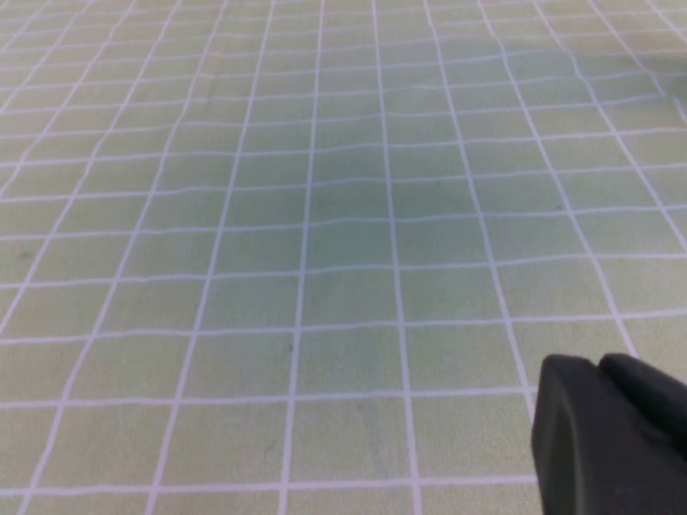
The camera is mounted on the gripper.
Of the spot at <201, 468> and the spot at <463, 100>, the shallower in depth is the spot at <201, 468>.
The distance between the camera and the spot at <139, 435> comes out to 10.6 in.
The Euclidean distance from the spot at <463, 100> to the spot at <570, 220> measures 5.4 in.
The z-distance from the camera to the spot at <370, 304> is 11.9 in.
